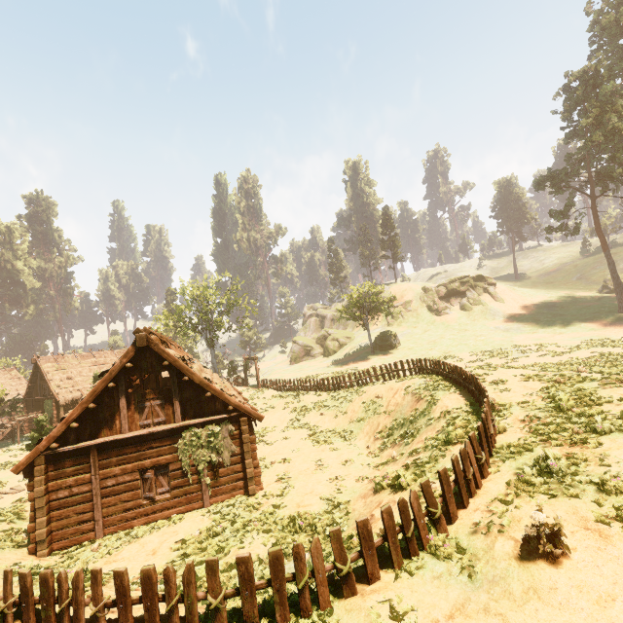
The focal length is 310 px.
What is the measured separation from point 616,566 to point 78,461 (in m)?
16.1

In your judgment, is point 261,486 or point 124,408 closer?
point 124,408

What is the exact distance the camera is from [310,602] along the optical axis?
5879mm

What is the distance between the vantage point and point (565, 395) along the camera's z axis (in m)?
12.1

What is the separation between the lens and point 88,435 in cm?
1281

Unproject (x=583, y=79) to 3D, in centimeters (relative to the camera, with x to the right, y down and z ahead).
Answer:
(3305, -2821, 3784)

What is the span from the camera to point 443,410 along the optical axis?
14.6 m

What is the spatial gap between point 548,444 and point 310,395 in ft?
68.8

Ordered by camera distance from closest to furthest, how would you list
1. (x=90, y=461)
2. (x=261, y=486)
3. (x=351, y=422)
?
(x=90, y=461) → (x=261, y=486) → (x=351, y=422)

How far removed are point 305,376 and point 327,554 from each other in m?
30.0

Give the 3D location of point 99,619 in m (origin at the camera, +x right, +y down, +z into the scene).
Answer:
(-4.12, 6.00, 6.07)

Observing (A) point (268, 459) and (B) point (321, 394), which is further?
(B) point (321, 394)

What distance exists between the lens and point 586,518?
610 cm

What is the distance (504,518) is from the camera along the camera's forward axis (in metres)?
6.82

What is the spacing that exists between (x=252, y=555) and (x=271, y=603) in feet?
13.2

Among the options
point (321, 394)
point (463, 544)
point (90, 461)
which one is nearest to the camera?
point (463, 544)

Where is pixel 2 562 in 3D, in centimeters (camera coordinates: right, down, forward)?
(-1035, 839, 1043)

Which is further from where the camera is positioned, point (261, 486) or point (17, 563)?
point (261, 486)

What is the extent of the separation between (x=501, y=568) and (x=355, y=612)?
9.08 feet

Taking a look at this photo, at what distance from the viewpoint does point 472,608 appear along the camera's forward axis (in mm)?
5219

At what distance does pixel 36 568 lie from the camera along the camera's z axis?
924cm

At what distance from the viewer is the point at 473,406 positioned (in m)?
13.9

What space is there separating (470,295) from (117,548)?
54.2m
